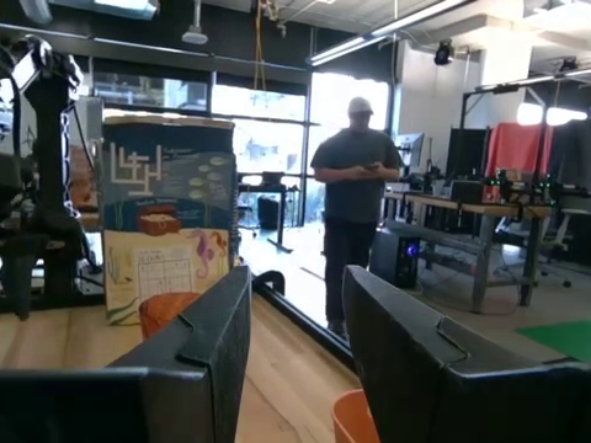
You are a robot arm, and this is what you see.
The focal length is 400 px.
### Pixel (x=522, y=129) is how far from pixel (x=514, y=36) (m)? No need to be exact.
2.99 m.

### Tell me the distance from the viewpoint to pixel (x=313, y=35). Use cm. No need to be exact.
446 cm.

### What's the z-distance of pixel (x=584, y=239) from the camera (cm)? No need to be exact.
407 cm.

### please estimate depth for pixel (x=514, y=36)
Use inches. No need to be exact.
174 in.

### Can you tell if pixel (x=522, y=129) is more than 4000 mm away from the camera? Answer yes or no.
No.

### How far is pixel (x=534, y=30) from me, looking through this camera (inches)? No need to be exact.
176 in.

